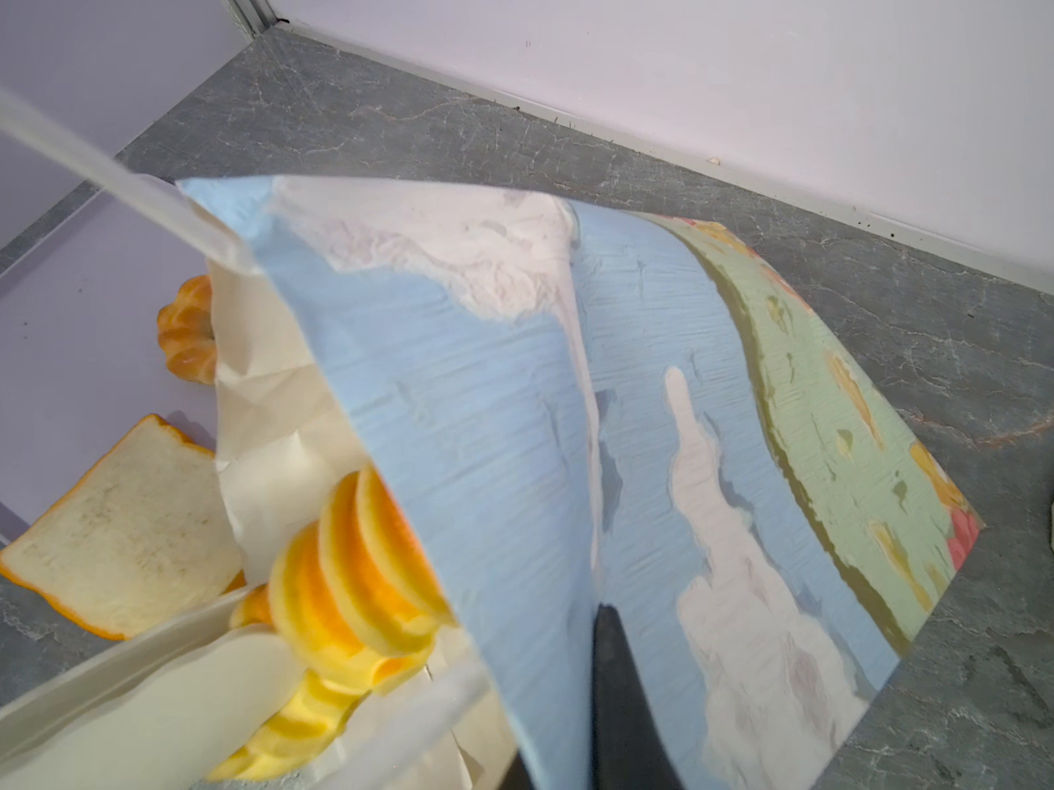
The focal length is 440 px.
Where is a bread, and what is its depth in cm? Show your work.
Pixel: (183, 322)
Edge pixels: (182, 285), (189, 381)
Span in pixels = sqrt((189 - 182)^2 + (381 - 285)^2) = 96 px
True span ≈ 7.8 cm
Distance from the camera = focal length * true span / span in pixels = 440 * 7.8 / 96 = 35.8 cm
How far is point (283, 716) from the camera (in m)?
0.123
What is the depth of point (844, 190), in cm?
41.2
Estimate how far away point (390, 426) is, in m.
0.073
